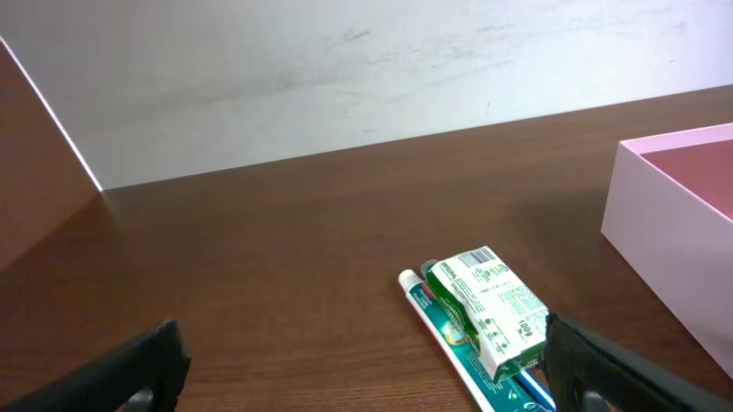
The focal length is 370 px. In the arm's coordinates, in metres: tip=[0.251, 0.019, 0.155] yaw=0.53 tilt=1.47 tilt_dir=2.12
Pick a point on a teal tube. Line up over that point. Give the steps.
Teal tube: at (456, 353)
Where the gripper would land: below the picture
Gap right in the picture ≈ 0.035 m
Gap up in the picture ≈ 0.101 m
Picture right, in the arm's axes = (cos(yaw), sin(yaw)) = (cos(0.53), sin(0.53)) = (0.863, 0.506)
Picture up, in the arm's axes = (-sin(yaw), cos(yaw)) = (-0.506, 0.863)
Move = gap right × picture right + gap up × picture up = 0.035 × (0.863, 0.506) + 0.101 × (-0.506, 0.863) = (-0.021, 0.105) m
Goal = tip + move = (0.251, 0.019) + (-0.021, 0.105) = (0.230, 0.124) m
Length of the move = √((-0.021)² + 0.105²) = 0.107 m
Lined up before the move (within 0.02 m)? 0.107 ≥ 0.02, so no
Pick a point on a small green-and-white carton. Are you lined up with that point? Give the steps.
Small green-and-white carton: at (493, 307)
Where the gripper would land: below the picture
Gap right in the picture ≈ 0.062 m
Gap up in the picture ≈ 0.108 m
Picture right, in the arm's axes = (cos(yaw), sin(yaw)) = (cos(0.53), sin(0.53)) = (0.863, 0.506)
Picture up, in the arm's axes = (-sin(yaw), cos(yaw)) = (-0.506, 0.863)
Move = gap right × picture right + gap up × picture up = 0.062 × (0.863, 0.506) + 0.108 × (-0.506, 0.863) = (-0.001, 0.125) m
Goal = tip + move = (0.251, 0.019) + (-0.001, 0.125) = (0.250, 0.144) m
Length of the move = √((-0.001)² + 0.125²) = 0.125 m
Lined up (within 0.02 m)? 0.125 ≥ 0.02, so no
